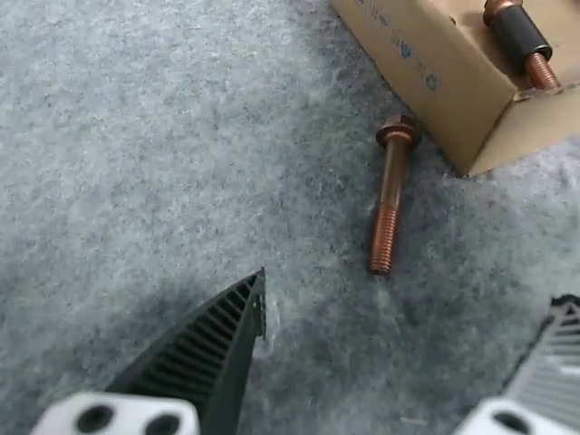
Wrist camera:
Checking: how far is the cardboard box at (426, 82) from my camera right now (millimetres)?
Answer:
188
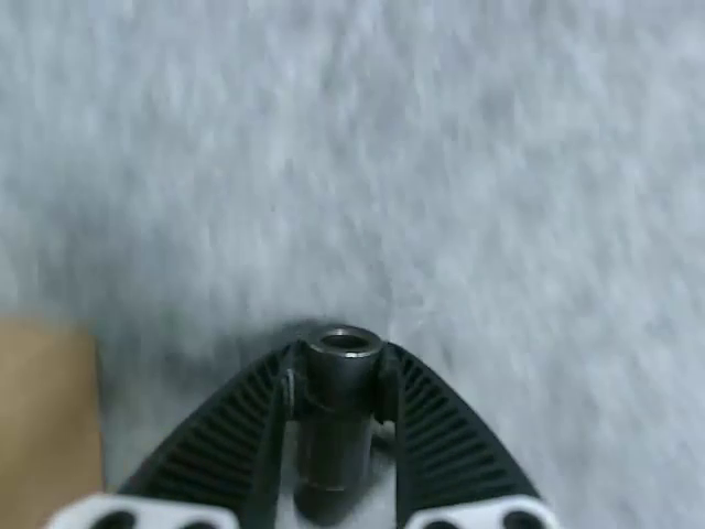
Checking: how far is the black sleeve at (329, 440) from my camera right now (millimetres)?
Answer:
114
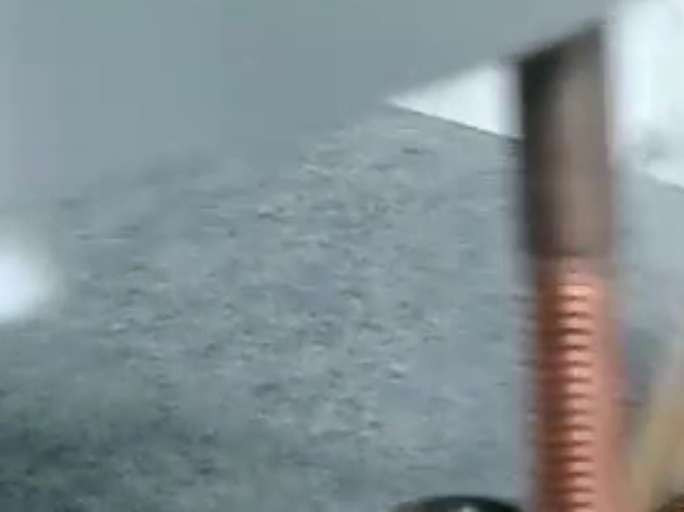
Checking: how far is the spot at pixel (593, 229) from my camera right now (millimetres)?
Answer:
109
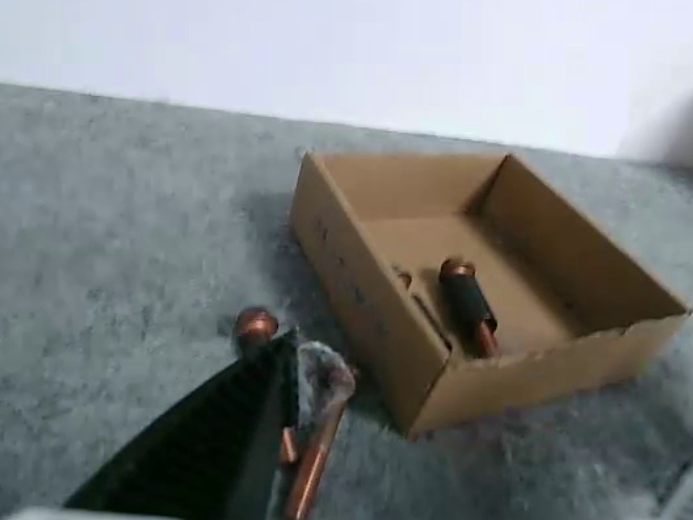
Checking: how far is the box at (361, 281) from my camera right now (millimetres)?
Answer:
280
